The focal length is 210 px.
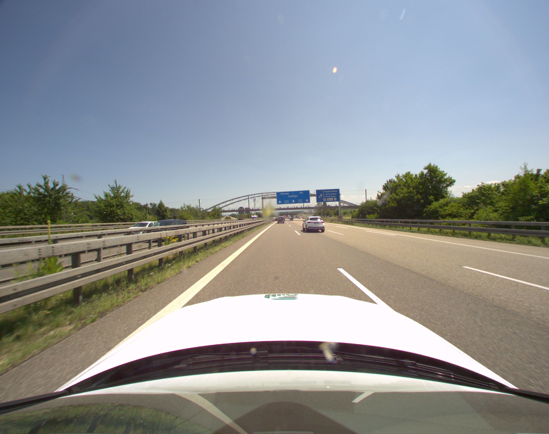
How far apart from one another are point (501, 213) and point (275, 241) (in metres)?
17.7

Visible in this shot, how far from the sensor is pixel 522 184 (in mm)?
14594

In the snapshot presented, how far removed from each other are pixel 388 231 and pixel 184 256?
21.2 m

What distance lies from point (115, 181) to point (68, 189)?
10511mm

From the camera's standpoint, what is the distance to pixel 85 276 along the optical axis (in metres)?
3.65

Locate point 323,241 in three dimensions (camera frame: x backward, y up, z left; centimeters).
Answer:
(-1357, -165, -295)

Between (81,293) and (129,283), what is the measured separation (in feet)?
3.91

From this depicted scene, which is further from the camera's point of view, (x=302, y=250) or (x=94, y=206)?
(x=94, y=206)

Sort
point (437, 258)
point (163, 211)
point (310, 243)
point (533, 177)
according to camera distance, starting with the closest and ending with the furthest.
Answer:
point (437, 258) < point (310, 243) < point (533, 177) < point (163, 211)

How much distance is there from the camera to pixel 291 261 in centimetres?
726

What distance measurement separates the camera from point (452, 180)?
24.4 meters

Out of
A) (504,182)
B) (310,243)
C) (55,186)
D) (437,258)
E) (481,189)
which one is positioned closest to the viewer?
(437,258)

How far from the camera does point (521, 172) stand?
14943 millimetres

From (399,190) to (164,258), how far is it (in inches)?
1206

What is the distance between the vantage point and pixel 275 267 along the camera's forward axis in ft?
21.1

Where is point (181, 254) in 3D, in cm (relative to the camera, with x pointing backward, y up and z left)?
(-778, -144, 368)

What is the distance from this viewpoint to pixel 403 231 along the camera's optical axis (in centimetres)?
2131

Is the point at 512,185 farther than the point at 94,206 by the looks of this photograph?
No

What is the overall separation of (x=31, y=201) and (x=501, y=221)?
4085cm

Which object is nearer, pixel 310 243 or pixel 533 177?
pixel 310 243

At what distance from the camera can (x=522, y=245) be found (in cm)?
1060

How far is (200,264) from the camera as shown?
23.0 feet

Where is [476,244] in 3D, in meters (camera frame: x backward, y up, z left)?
(-11.20, -1.53, -10.79)
